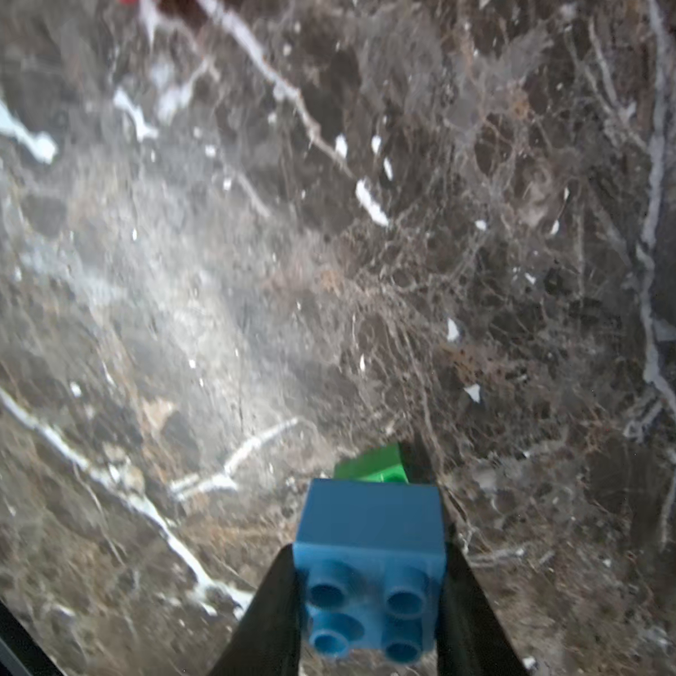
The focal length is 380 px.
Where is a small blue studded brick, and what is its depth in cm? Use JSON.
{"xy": [369, 547], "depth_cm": 7.9}
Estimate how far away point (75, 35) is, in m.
0.135
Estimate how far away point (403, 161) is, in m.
0.146
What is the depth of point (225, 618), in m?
0.197
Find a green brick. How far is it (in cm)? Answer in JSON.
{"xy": [376, 466], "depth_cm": 16.4}
